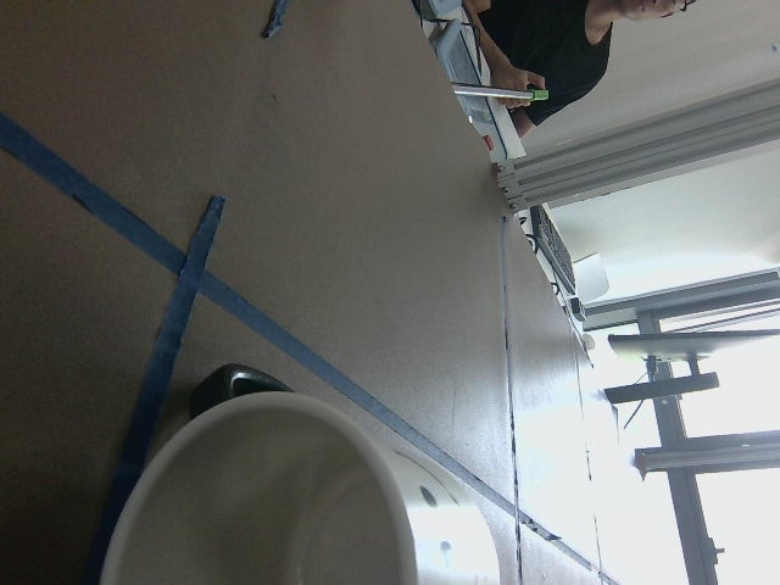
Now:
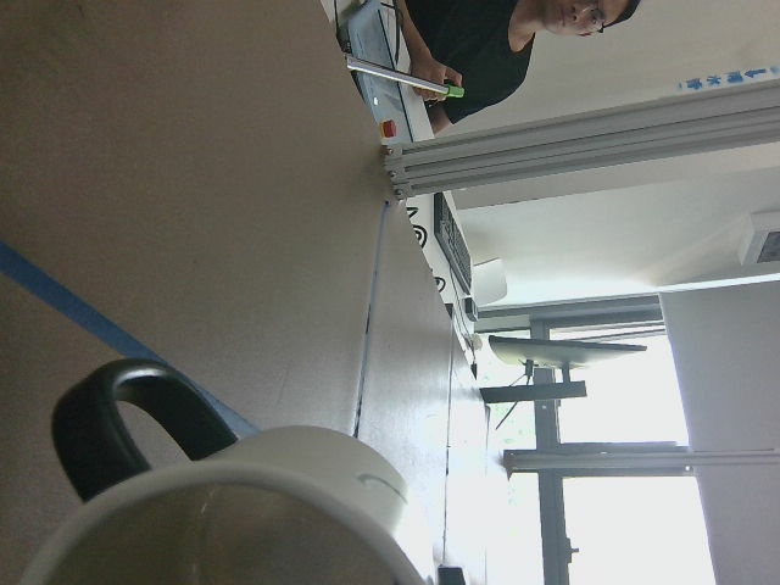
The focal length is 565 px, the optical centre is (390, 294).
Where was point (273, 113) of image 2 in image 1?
[411, 154]
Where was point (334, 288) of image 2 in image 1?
[477, 308]
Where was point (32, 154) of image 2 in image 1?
[264, 230]
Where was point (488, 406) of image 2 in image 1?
[614, 406]
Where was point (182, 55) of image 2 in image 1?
[343, 118]
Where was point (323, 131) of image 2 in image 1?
[448, 160]
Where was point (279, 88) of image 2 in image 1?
[412, 129]
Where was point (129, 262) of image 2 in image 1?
[335, 311]
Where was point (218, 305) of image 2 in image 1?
[398, 339]
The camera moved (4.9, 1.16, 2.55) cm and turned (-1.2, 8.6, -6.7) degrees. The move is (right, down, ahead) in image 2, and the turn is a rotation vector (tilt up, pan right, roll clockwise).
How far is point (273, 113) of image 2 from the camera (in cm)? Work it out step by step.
Same point in image 1: (411, 154)
Lens distortion: small
With the camera's turn undone = (411, 154) rotated by (1.2, -8.6, 6.7) degrees = (343, 139)
Shift in x = 343 − 273 = 70 px
Pixels from centre = 343 − 390 = -47 px
Depth = (focal length × move right − pixels from centre × move ahead) ÷ shift = (565 × 4.9 − (-47) × 2.55) ÷ 70 = (2768.5 − (-119.85)) ÷ 70 = 2888.35 ÷ 70 = 41.3 cm
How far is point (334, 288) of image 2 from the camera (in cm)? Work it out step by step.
Same point in image 1: (477, 308)
Lens distortion: small
With the camera's turn undone = (477, 308) rotated by (1.2, -8.6, 6.7) degrees = (390, 301)
Shift in x = 390 − 334 = 56 px
Pixels from centre = 390 − 390 = 0 px
Depth = (focal length × move right − pixels from centre × move ahead) ÷ shift = (565 × 4.9 − 0 × 2.55) ÷ 56 = (2768.5 − 0) ÷ 56 = 2768.5 ÷ 56 = 49.4 cm
